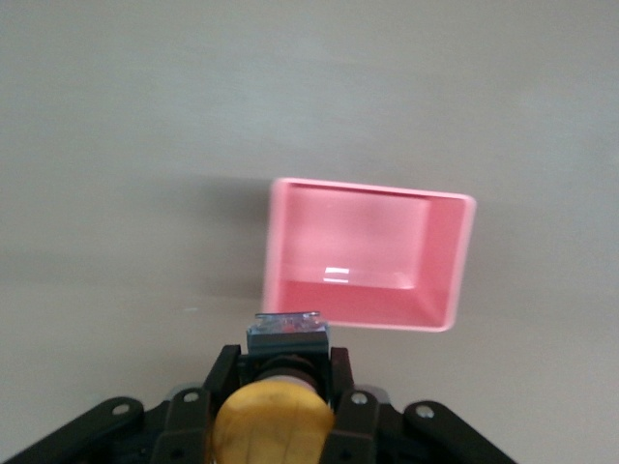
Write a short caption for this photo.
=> An empty pink container sits on a plain grey surface in front of a black robot gripper.
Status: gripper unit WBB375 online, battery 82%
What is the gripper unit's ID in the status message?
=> WBB375
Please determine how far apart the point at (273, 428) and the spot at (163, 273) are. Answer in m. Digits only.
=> 0.269
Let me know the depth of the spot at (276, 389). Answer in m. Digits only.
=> 0.112
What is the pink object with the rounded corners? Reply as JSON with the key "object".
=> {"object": "open rectangular container"}
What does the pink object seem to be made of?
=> It seems to be made of smooth, shiny plastic.
